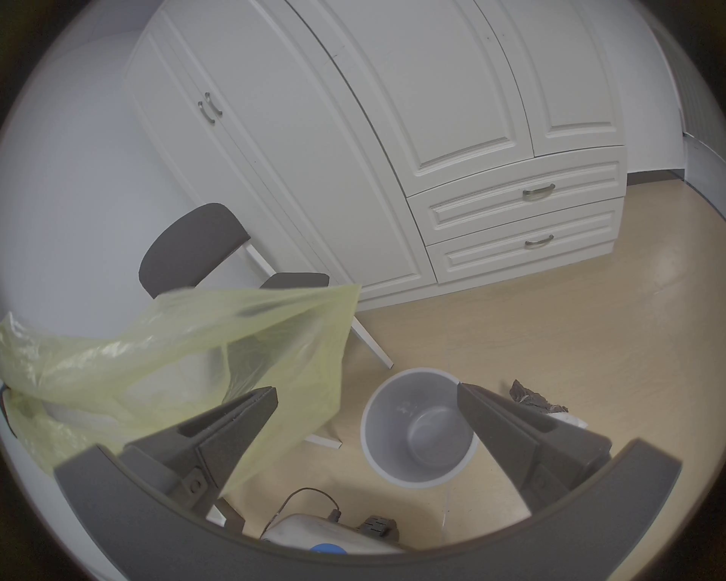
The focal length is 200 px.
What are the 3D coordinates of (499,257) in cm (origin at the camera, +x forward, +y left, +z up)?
(61.0, -48.4, 12.1)

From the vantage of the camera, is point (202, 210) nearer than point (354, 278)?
Yes

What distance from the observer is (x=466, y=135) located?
1.269 ft

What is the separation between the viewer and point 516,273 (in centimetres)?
64.3

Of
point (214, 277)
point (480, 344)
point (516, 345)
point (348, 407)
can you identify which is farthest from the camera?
point (214, 277)

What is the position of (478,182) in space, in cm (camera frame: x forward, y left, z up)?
(46.2, -32.6, 30.5)

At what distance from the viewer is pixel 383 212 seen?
0.595 metres

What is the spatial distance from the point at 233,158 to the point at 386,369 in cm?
93.3

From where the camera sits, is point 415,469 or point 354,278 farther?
point 354,278

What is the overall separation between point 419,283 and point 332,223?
40.8cm

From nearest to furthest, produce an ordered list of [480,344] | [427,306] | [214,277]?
[480,344]
[427,306]
[214,277]

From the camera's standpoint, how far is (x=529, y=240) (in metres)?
0.533

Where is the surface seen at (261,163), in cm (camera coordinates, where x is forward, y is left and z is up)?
(52.7, 33.2, 41.6)

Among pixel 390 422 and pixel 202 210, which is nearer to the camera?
pixel 390 422

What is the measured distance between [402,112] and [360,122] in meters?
0.109

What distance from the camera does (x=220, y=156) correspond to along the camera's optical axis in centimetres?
51.3

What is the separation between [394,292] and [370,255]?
0.687 feet

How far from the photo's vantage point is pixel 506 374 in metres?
0.468

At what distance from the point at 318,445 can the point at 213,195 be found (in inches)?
41.09

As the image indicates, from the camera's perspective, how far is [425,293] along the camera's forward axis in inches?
32.09

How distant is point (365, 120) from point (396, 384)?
2.134 ft

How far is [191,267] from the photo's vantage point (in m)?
0.501

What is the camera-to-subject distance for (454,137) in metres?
0.397
